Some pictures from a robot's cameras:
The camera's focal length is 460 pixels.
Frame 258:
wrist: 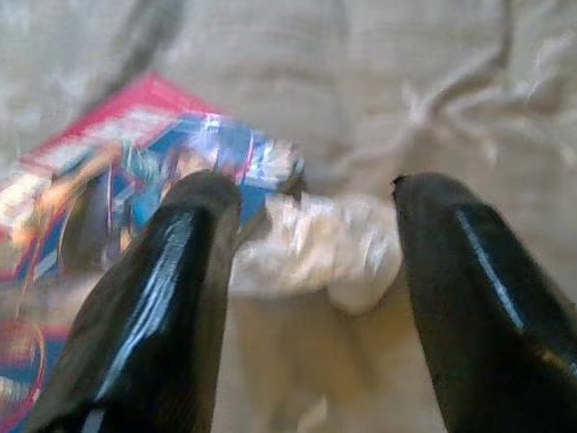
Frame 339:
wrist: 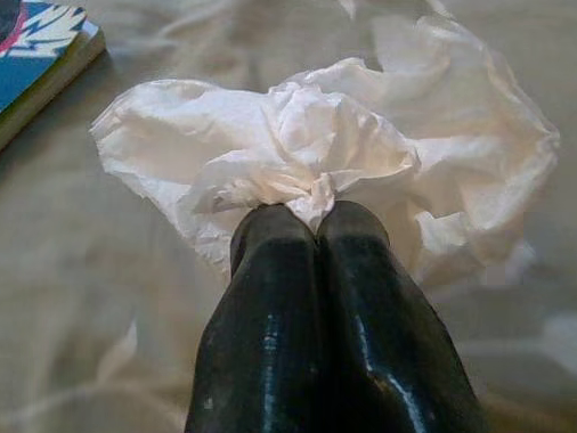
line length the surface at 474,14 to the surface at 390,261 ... 246 millimetres
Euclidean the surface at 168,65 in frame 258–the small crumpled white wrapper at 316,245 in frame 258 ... 219 millimetres
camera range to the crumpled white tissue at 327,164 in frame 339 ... 104 millimetres
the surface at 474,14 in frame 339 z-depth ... 258 millimetres
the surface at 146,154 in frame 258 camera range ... 299 millimetres
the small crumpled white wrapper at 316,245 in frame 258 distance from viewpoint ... 221 millimetres
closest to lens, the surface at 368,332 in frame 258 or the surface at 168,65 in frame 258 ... The surface at 368,332 in frame 258
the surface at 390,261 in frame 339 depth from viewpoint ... 69 millimetres
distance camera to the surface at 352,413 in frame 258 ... 232 millimetres
